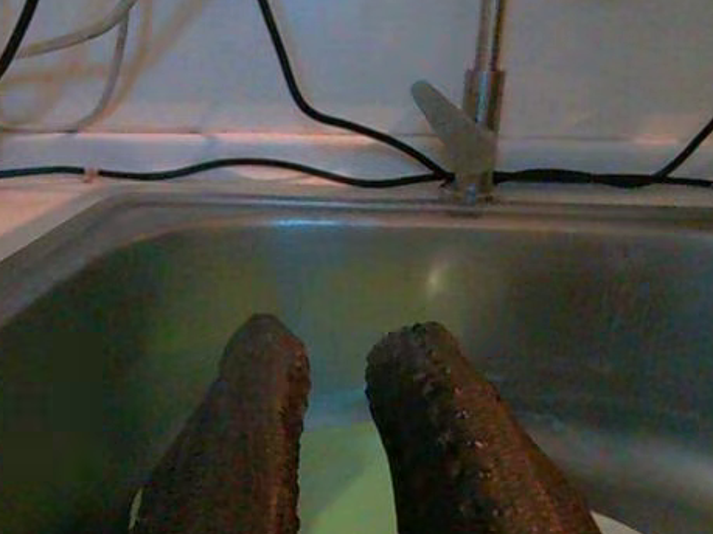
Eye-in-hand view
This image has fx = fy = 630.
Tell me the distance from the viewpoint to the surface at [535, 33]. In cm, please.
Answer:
48.0 centimeters
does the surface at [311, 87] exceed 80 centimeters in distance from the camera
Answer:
no
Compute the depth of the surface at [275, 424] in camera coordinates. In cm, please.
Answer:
7.0 centimeters
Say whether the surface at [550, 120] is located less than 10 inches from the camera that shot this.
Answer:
no
